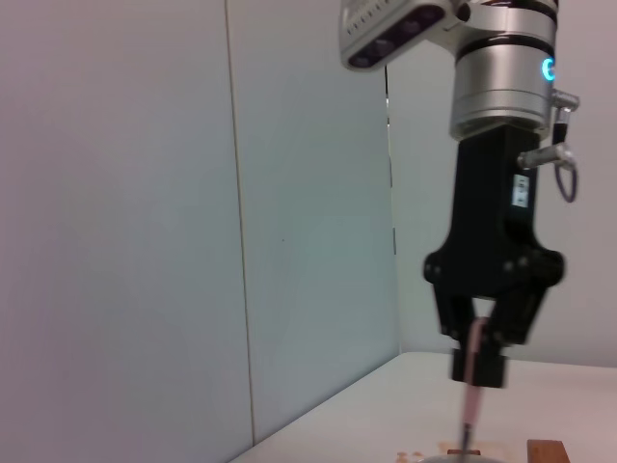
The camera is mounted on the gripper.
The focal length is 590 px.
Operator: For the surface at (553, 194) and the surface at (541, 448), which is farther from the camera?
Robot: The surface at (553, 194)
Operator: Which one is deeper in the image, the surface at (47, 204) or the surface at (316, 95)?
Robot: The surface at (316, 95)
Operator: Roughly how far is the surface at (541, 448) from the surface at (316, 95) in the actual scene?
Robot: 46.8 cm
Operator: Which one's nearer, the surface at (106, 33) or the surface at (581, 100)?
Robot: The surface at (106, 33)
